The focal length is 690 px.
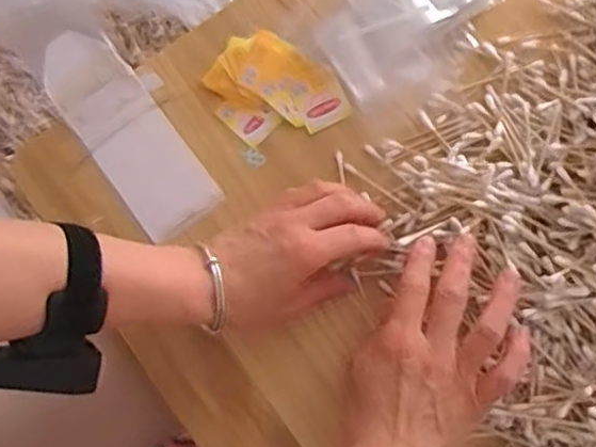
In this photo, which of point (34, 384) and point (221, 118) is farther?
point (221, 118)

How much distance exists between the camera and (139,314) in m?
0.401

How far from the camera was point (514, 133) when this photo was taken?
499 millimetres

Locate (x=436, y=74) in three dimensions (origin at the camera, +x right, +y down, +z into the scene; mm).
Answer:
(102, -110, 514)

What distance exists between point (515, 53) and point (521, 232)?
0.143m

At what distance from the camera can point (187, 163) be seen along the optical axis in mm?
516

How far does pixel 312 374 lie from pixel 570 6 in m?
0.333

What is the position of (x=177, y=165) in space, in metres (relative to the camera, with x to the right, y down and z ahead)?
(-0.090, -0.043, 0.515)

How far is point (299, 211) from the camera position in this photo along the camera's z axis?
17.87 inches

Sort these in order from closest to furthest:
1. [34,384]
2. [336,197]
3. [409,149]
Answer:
[34,384], [336,197], [409,149]

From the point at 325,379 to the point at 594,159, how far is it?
0.757ft

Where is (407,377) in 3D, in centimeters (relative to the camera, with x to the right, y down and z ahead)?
(6.4, 9.0, 41.4)

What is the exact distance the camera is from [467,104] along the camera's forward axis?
1.688 feet

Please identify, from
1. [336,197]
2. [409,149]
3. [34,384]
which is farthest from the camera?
[409,149]

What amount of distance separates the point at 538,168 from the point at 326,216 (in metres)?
0.153

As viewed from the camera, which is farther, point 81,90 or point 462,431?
point 81,90

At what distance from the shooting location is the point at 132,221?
20.20 inches

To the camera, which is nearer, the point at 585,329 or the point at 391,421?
the point at 391,421

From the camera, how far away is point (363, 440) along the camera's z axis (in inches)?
16.13

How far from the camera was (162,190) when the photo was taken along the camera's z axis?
20.18 inches

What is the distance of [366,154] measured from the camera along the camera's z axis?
0.512m

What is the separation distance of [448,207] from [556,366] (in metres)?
0.125

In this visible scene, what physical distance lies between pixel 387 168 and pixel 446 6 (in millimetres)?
125
